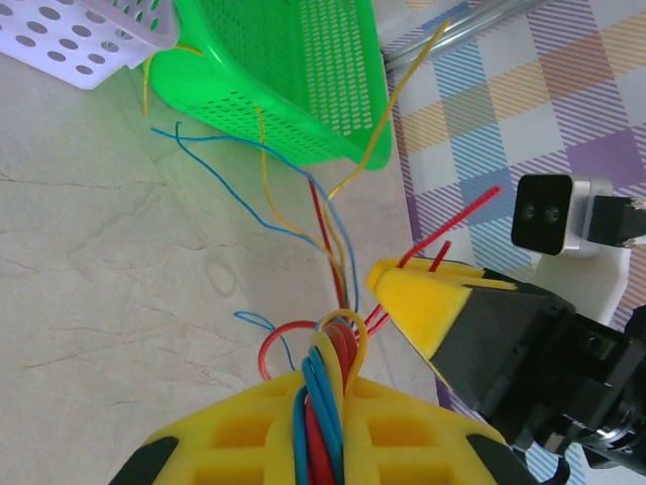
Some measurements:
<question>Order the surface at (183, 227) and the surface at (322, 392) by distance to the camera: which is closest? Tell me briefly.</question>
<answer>That's the surface at (322, 392).</answer>
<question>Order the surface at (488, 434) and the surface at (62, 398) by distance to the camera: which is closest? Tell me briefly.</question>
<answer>That's the surface at (488, 434).</answer>
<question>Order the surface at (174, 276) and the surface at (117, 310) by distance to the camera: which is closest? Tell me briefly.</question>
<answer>That's the surface at (117, 310).</answer>
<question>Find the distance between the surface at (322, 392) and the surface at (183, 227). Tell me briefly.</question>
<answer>The distance is about 25 centimetres.</answer>
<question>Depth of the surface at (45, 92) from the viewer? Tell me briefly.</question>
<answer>Depth: 23 centimetres.</answer>
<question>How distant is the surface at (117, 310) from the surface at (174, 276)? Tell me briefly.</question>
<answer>Best guess: 5 centimetres.</answer>
